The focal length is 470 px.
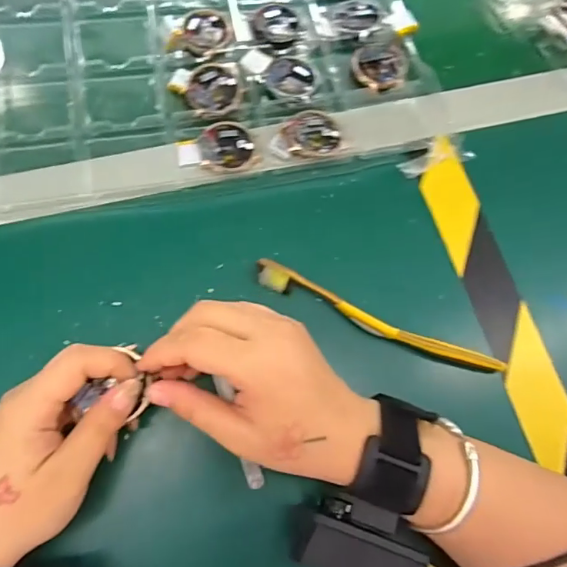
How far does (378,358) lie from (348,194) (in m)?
0.129

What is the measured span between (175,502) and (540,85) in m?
0.480

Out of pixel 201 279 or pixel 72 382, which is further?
pixel 201 279

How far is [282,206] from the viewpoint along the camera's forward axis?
0.368 m

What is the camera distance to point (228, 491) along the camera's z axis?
32.5cm

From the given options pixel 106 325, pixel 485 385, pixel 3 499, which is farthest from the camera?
pixel 485 385

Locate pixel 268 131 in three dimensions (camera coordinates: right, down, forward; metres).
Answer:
(-0.014, -0.120, 0.373)

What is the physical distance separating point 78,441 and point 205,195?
0.197 metres

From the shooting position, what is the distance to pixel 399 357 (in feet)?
1.159

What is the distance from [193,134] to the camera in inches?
14.40

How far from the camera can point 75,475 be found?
238mm

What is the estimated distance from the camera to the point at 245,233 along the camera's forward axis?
1.169 ft

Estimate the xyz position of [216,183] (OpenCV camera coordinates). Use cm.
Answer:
(-5.4, -7.7, 36.1)

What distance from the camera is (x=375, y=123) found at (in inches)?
15.40

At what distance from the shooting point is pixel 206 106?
374 mm

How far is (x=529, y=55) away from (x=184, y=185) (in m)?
0.352

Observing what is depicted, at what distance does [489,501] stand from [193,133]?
12.54 inches

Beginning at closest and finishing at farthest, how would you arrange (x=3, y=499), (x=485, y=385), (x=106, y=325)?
(x=3, y=499)
(x=106, y=325)
(x=485, y=385)

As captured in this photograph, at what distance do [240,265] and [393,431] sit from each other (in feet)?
0.502

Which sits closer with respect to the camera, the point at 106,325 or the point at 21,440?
the point at 21,440

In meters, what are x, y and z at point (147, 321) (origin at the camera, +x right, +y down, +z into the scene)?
(-0.099, 0.027, 0.331)

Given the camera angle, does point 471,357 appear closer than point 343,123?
Yes

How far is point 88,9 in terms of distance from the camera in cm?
37.6
